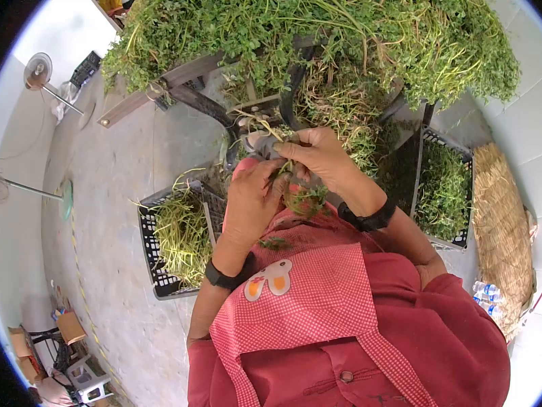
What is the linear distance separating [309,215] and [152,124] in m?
1.46

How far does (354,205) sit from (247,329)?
0.712 ft

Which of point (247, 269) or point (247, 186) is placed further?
point (247, 269)

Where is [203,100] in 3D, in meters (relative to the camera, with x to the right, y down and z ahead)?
(-0.201, -0.298, 0.536)

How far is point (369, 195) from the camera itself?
0.856 feet

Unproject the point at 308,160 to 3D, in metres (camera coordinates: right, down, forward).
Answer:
(0.050, -0.057, 0.271)

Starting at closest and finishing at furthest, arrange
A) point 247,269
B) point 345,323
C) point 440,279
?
point 345,323 < point 440,279 < point 247,269

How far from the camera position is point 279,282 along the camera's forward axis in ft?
0.76

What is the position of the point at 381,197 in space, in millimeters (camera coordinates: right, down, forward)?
(155, -9, 264)

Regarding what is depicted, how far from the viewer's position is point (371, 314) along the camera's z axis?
6.78 inches

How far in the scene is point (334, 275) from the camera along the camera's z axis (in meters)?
0.22

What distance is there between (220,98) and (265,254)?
119.3cm

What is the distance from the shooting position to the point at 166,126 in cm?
125.8

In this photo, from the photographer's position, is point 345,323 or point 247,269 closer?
point 345,323

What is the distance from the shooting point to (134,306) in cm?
103.5

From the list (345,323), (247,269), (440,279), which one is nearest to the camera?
(345,323)

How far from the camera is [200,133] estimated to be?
3.888 ft

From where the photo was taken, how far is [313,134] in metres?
0.28

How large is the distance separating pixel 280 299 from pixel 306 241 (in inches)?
5.38

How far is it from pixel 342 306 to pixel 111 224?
1.57 m

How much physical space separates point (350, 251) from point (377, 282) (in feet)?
0.18

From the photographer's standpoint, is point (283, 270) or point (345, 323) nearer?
point (345, 323)

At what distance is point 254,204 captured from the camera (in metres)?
0.26
